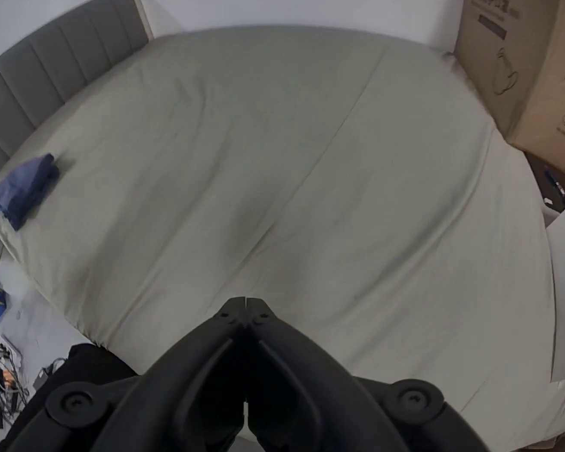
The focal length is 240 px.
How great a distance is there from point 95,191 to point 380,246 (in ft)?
1.582

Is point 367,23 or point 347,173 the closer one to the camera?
point 347,173

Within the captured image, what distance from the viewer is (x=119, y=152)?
1.359 feet

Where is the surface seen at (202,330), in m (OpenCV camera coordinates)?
(-0.028, 0.039, 0.081)

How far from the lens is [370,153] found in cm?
37.9

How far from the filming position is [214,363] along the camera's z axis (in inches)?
2.69

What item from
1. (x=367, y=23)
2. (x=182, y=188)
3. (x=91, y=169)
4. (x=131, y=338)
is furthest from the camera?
(x=367, y=23)

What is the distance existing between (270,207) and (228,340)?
0.858 feet

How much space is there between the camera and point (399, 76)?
0.529m

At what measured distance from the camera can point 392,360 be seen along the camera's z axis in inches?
9.03

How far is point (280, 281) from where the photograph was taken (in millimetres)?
280

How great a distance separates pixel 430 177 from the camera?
1.152 feet

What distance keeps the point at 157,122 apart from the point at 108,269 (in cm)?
34.0

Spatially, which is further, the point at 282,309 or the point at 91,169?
the point at 91,169

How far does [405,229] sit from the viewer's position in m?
0.308

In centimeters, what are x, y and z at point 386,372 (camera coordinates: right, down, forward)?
(11.5, 15.8, 22.3)

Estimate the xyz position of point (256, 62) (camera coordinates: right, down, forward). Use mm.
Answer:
(-61, -459, 584)

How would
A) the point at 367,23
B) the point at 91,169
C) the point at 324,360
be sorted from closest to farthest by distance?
the point at 324,360
the point at 91,169
the point at 367,23

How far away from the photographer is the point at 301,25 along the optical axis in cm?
79.3

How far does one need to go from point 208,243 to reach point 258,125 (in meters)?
0.247

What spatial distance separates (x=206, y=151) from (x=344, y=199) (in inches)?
9.64

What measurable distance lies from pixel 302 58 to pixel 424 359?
720 millimetres
